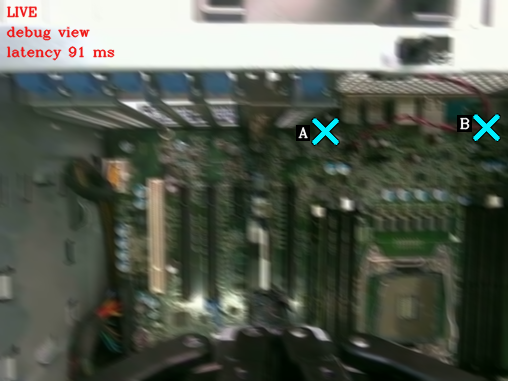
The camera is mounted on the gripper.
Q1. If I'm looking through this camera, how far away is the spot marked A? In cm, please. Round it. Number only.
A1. 28

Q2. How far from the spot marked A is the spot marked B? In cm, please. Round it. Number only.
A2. 13

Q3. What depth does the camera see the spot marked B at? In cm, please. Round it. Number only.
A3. 28

